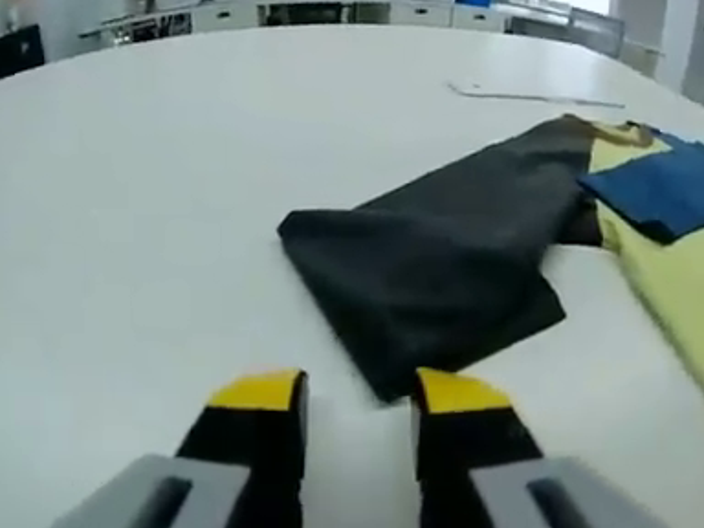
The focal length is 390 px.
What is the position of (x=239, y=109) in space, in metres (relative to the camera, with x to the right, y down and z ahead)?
(-0.117, -0.156, 0.361)

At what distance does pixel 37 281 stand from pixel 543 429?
10.20 inches

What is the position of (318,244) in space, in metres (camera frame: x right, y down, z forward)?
(-0.017, -0.010, 0.194)

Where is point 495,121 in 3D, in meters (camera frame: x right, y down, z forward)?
(0.145, -0.139, 0.349)

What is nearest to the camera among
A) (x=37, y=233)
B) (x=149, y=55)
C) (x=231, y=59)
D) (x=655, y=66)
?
(x=37, y=233)

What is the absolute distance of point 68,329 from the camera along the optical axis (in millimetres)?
148

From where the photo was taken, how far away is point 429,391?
104mm

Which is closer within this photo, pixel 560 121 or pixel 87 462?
pixel 87 462

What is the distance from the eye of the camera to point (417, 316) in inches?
6.31

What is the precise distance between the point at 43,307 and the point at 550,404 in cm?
24.3

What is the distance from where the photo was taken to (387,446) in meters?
0.12

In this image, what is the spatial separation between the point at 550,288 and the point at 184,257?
0.621 ft

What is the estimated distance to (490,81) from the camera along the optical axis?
46.8 cm

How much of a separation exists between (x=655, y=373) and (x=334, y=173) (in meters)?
0.23

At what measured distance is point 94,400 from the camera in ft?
0.41

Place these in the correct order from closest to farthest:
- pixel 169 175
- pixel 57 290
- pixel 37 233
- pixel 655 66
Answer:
pixel 57 290
pixel 37 233
pixel 169 175
pixel 655 66

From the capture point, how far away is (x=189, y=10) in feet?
5.56

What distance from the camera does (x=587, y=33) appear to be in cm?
198.0

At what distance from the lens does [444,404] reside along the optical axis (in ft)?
0.32

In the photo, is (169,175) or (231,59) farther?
(231,59)

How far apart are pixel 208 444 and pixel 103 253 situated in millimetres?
160

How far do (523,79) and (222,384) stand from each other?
574 millimetres
